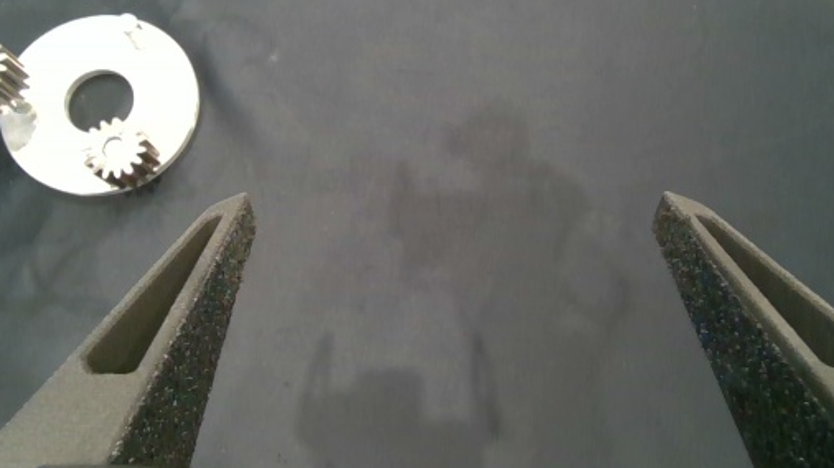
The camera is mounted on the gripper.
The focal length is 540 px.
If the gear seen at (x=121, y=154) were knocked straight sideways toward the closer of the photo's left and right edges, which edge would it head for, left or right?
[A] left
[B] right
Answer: [A] left
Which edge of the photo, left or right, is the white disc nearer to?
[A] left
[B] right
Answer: [A] left
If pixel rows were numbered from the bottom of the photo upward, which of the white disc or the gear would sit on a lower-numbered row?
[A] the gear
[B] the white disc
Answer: [A] the gear
